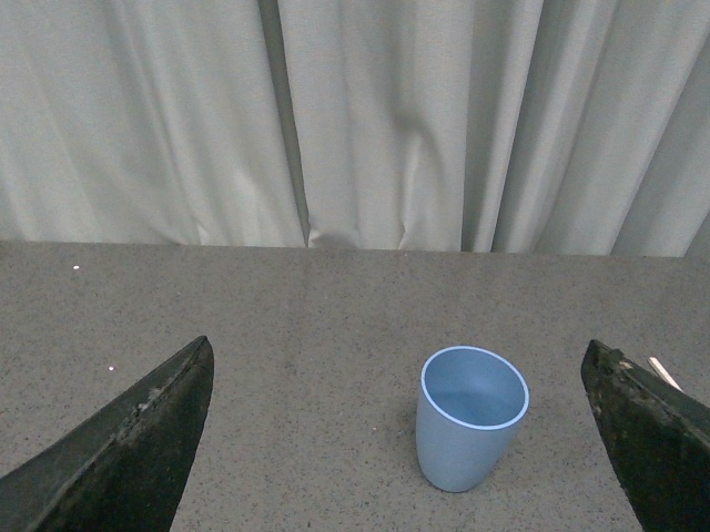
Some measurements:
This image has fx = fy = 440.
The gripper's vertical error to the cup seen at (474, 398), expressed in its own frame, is 21.4 cm down.
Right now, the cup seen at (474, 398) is 30.2 cm from the gripper tips.
